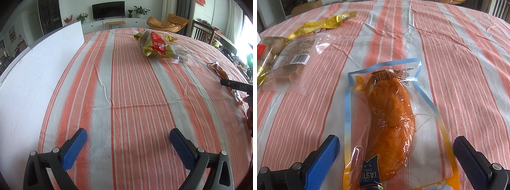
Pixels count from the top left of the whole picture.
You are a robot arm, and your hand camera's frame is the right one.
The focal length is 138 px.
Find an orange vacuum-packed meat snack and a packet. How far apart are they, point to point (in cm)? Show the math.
Orange vacuum-packed meat snack: at (390, 126), depth ≈ 10.2 cm
Packet: at (296, 61), depth ≈ 15.4 cm
Gap across the image ≈ 15.6 cm
Depth gap = 15.4 - 10.2 = 5.2 cm
Total distance = sqrt(gap across the image^2 + depth gap^2) = sqrt(15.6^2 + 5.2^2) = 16.4 cm
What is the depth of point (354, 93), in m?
0.14
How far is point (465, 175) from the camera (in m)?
0.09
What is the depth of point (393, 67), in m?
0.17
